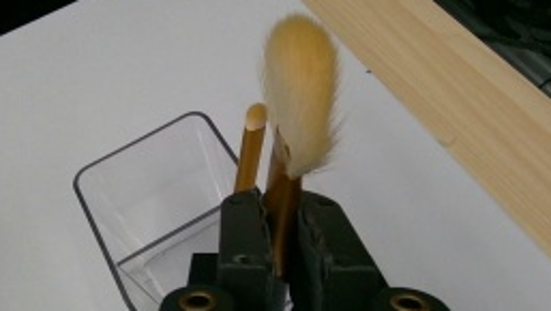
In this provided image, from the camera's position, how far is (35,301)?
256 millimetres

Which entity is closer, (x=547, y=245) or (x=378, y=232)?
(x=378, y=232)

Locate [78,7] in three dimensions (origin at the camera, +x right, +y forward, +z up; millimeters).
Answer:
(-165, 384, 124)

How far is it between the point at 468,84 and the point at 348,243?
313mm

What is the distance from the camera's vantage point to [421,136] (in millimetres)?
311

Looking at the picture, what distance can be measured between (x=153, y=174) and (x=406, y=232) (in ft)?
0.500

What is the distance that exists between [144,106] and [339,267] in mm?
282

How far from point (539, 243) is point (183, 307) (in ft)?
0.949

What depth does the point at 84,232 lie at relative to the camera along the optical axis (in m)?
0.279

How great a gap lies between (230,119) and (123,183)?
0.137m

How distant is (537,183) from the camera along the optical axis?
31.8 cm

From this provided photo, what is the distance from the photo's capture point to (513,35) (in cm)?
134.6

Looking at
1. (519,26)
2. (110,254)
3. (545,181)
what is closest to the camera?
(110,254)

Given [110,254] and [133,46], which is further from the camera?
[133,46]

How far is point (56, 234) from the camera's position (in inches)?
10.98

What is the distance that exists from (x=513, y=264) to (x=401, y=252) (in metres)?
0.059

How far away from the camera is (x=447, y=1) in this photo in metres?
1.398

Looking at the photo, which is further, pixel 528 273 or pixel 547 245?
pixel 547 245

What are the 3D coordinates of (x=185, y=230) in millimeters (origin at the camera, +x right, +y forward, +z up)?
(-35, 174, -29)

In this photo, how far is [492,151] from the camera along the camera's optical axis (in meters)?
0.331

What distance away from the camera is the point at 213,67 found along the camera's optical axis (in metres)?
0.346

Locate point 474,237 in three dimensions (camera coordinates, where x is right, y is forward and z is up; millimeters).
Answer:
(112, 273, -47)

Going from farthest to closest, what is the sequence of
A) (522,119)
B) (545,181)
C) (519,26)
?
(519,26), (522,119), (545,181)
